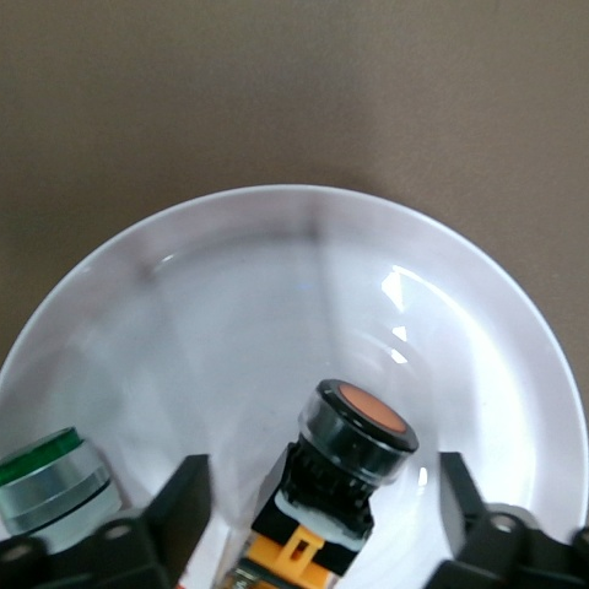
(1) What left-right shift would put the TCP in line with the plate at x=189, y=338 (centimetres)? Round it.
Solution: Estimate: 4 centimetres to the left.
